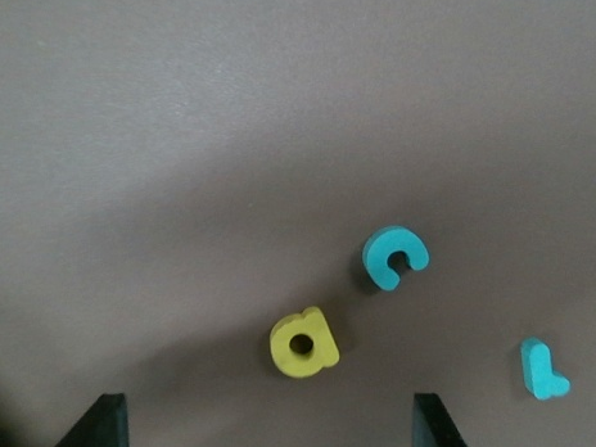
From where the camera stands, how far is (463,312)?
0.21 m

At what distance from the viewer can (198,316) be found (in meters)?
0.20

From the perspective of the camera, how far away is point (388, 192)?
0.20 m

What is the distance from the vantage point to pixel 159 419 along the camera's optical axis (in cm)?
20.4

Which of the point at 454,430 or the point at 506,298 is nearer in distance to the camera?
the point at 454,430

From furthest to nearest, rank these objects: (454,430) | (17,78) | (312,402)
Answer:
(312,402)
(17,78)
(454,430)

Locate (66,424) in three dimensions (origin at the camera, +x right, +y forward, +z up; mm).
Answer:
(-93, 200, -81)

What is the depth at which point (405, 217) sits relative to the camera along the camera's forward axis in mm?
202

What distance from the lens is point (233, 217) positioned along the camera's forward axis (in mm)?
195

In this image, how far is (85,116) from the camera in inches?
7.28

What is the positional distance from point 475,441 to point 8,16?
254mm

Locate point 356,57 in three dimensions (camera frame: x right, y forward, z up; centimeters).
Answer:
(2.3, 19.1, 6.4)

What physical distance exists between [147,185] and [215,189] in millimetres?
26

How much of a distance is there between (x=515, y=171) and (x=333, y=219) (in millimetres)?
78

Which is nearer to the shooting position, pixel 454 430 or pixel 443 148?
pixel 454 430

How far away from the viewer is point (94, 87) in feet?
0.60

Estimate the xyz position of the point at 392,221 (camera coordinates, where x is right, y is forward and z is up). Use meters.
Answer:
(0.038, 0.202, 0.001)

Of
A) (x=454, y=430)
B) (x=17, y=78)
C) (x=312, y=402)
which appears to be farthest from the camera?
(x=312, y=402)

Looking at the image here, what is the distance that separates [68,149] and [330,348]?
126 millimetres

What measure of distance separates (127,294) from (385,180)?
0.366ft

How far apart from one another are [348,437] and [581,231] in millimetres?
132

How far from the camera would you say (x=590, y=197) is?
0.21 metres
